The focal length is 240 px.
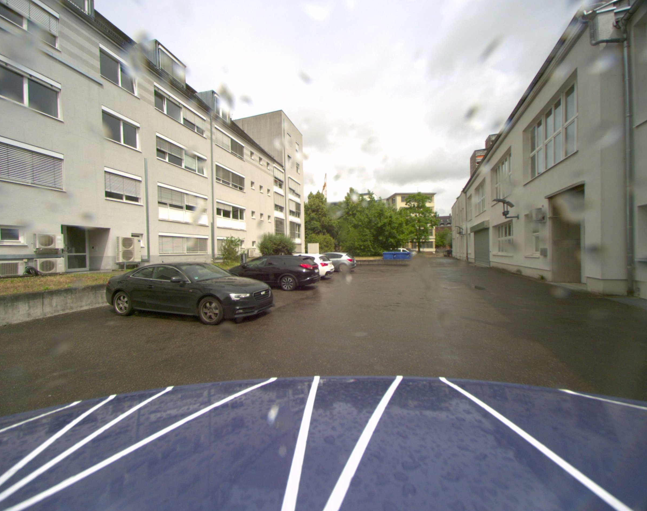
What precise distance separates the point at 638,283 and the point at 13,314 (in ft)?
51.5

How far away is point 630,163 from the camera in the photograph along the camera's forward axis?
6.89 m

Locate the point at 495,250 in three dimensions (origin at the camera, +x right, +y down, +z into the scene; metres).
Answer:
(12.87, -0.37, 18.73)

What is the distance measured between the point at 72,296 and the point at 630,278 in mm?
15237

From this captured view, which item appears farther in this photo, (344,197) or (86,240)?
(344,197)

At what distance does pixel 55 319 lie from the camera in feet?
19.9

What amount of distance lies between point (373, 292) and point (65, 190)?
1397 centimetres

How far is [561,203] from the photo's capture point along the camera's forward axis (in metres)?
9.94

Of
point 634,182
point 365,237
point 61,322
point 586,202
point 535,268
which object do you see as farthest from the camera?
point 365,237

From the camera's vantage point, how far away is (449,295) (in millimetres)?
8332

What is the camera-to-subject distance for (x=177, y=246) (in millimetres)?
15954

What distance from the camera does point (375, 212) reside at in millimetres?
31388

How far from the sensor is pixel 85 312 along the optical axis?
6692 millimetres

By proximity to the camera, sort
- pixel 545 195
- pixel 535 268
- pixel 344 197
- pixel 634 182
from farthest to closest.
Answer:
pixel 344 197 → pixel 535 268 → pixel 545 195 → pixel 634 182

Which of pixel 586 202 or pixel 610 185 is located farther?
pixel 586 202

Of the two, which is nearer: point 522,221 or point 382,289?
point 382,289

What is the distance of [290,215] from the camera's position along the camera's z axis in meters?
34.0

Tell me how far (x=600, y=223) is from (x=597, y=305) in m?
2.65

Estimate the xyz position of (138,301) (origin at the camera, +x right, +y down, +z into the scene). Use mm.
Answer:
(-4455, 1101, 5761)

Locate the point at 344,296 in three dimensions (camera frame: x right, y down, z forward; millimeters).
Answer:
(743, 1475, 8850)

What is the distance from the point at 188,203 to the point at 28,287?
34.7ft

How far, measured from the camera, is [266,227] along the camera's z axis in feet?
89.2

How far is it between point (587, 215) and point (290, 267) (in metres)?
10.00
